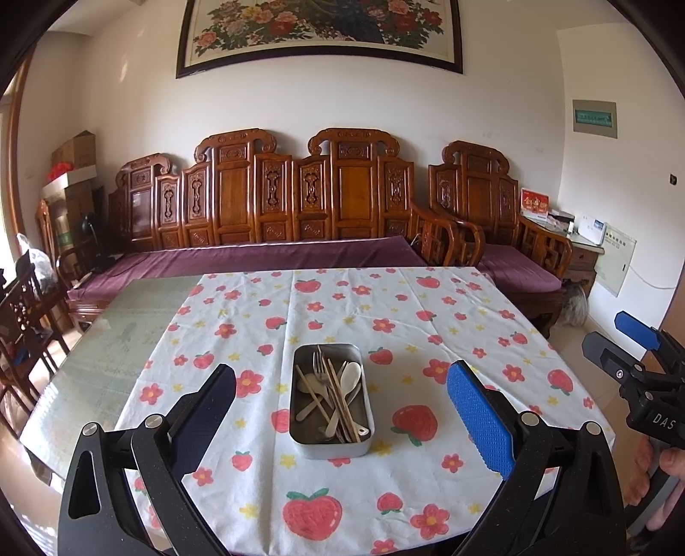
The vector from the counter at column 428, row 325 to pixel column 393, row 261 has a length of 0.630 meters.
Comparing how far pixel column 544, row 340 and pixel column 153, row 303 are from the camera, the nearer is pixel column 544, row 340.
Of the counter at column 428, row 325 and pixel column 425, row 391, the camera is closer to pixel column 425, row 391.
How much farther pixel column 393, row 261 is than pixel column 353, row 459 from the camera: 0.879 meters.
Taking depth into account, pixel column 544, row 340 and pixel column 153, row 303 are 1.171 meters apart.
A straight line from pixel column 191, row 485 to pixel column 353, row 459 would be 0.259 meters long.
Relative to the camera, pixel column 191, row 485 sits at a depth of 0.267 meters.
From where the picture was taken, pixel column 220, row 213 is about 1.399 meters away.
